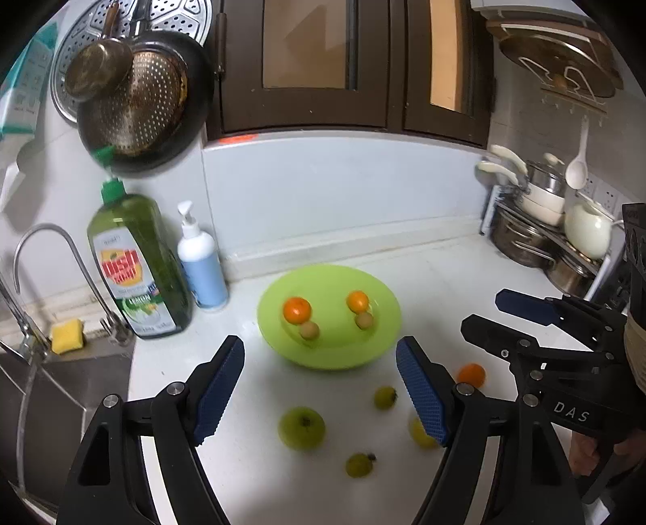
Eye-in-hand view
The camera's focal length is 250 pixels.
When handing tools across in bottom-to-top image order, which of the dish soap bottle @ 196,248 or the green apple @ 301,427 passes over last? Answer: the dish soap bottle
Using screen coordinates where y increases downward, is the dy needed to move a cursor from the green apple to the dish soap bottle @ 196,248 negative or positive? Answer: negative
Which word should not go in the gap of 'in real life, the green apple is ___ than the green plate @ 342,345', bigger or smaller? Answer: bigger
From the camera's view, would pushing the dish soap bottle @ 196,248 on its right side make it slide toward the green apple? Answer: no
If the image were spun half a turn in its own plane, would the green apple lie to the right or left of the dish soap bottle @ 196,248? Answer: left
